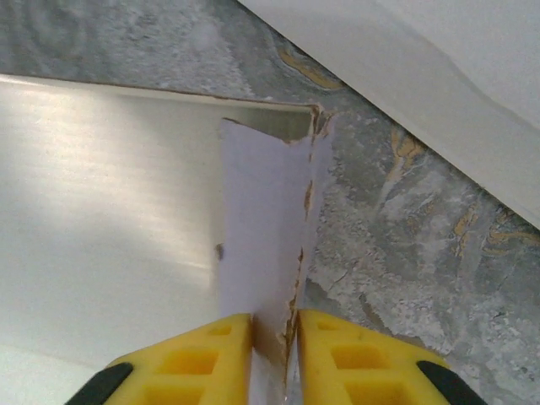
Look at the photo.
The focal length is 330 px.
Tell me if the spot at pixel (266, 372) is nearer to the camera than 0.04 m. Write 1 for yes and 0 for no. 0
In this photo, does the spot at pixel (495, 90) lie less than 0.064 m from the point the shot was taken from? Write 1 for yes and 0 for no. 0
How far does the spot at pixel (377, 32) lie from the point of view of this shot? 0.127 m.
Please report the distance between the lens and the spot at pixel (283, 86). 0.135 m.
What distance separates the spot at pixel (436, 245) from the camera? 0.127 m.
